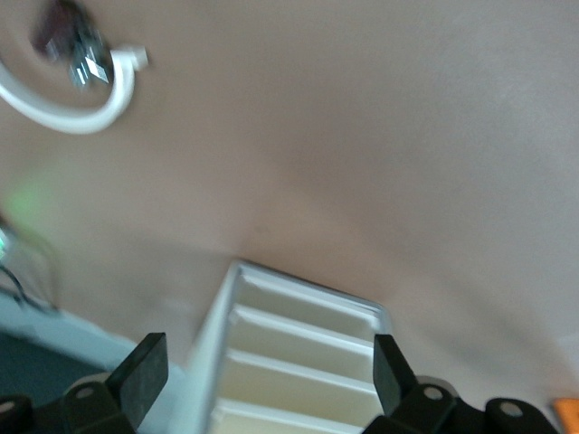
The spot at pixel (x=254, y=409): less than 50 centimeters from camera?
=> yes
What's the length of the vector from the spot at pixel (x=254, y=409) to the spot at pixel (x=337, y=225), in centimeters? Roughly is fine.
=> It comes to 26 centimeters.
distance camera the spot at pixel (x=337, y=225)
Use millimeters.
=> 508 millimeters or so.
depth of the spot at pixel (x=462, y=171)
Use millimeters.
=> About 431 millimeters from the camera.
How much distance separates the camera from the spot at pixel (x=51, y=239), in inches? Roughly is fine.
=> Estimated at 23 inches.
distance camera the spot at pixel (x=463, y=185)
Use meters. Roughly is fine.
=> It's roughly 0.45 meters from the lens.
